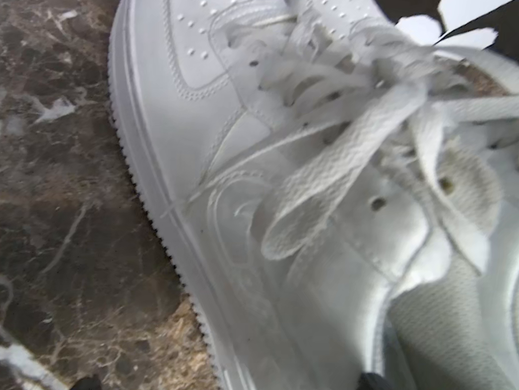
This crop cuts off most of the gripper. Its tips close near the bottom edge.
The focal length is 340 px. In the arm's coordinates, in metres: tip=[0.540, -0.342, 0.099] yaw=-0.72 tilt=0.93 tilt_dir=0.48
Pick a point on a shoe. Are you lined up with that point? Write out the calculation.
Shoe: at (502, 347)
Going straight down, the gripper lands at: (155, 370)
Offset right in the picture ≈ 0.091 m
Offset up in the picture ≈ 0.010 m
Picture right, in the arm's axes = (cos(yaw), sin(yaw)) = (cos(-0.72), sin(-0.72)) = (0.752, -0.659)
Picture up, in the arm's axes = (-sin(yaw), cos(yaw)) = (0.659, 0.752)
Move = offset right × picture right + offset up × picture up = 0.091 × (0.752, -0.659) + 0.010 × (0.659, 0.752) = (0.075, -0.052) m
Goal = tip + move = (0.540, -0.342) + (0.075, -0.052) = (0.615, -0.394) m
Length of the move = √(0.075² + (-0.052)²) = 0.091 m
Lined up (within 0.02 m)? 0.091 ≥ 0.02, so no
